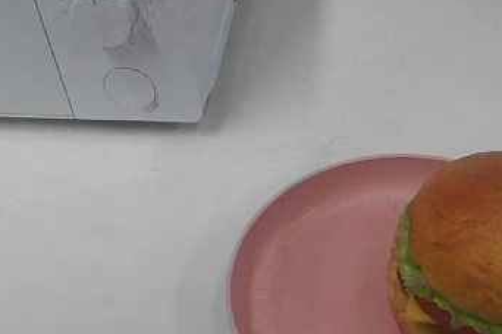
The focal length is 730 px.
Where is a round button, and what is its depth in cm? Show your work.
Pixel: (128, 85)
Opposite edges: (104, 88), (154, 88)
Span in pixels = 154 - 104 = 50 px
True span ≈ 3.5 cm
Depth = focal length × true span / span in pixels = 730 × 3.5 / 50 = 51.1 cm
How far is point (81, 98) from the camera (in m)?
0.52
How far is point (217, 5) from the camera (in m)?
0.56
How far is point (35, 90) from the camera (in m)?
0.52
